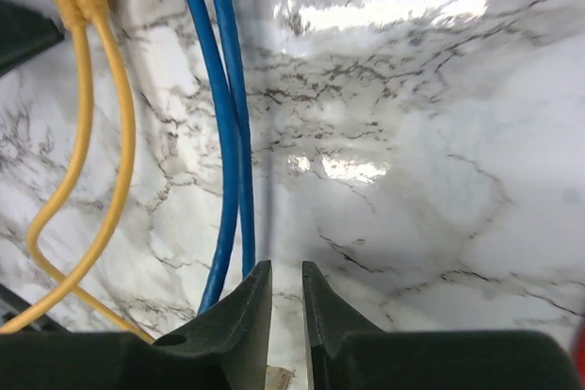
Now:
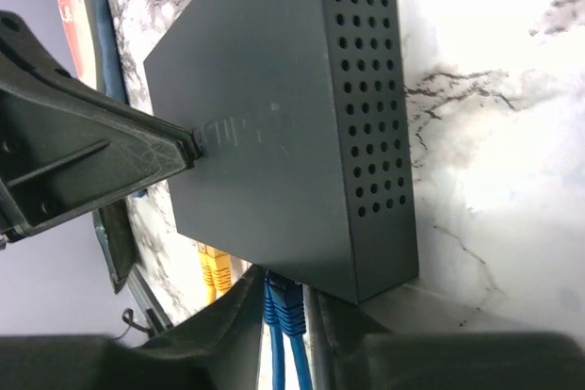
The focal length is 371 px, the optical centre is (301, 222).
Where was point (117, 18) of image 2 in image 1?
out of view
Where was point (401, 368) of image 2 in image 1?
on the gripper
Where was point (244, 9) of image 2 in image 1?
out of view
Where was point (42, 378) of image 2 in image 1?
on the gripper
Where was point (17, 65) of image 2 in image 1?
out of view
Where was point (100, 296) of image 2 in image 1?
out of view
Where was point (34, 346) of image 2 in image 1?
on the gripper
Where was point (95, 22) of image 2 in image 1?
out of view
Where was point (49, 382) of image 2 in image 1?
on the gripper
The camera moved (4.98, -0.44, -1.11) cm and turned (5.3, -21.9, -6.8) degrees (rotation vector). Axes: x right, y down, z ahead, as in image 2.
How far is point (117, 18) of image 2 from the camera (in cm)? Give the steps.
In image 1: out of view, so can't triangulate
Depth ≈ 32.9 cm
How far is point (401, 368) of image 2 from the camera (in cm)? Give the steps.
In image 1: it moves with the camera, so can't triangulate
Depth ≈ 3.2 cm
